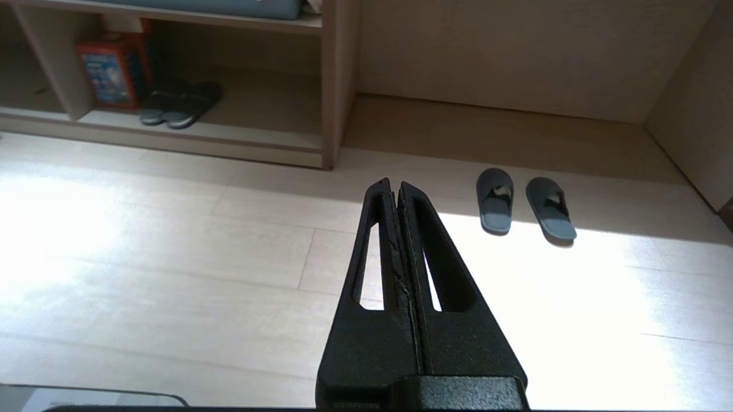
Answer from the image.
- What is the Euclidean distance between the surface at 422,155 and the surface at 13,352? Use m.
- 1.12 m
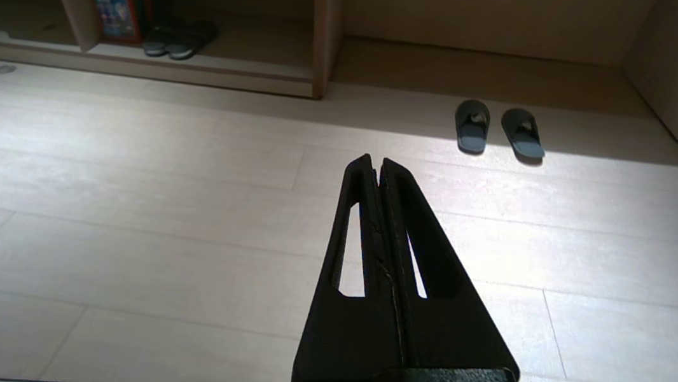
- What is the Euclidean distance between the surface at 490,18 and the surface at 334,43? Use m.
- 0.66 m
